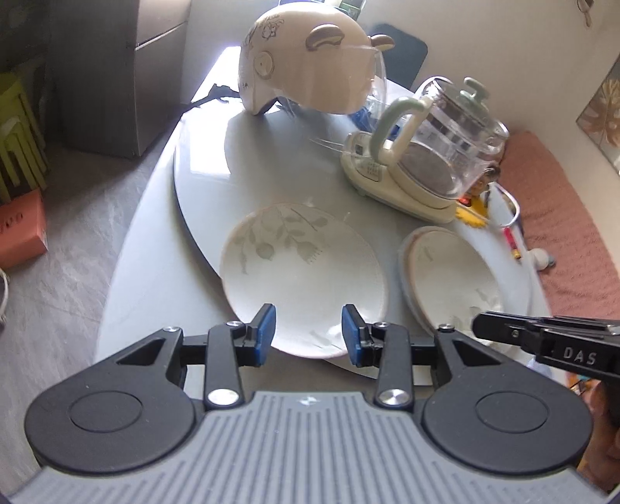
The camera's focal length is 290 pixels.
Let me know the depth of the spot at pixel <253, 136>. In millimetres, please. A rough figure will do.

478 mm

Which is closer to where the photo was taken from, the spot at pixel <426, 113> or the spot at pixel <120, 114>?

the spot at pixel <426, 113>

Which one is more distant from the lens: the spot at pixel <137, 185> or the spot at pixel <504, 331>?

the spot at pixel <137, 185>

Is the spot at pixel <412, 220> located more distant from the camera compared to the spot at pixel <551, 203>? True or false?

false

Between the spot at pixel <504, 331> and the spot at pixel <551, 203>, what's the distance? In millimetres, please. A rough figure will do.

1761 mm

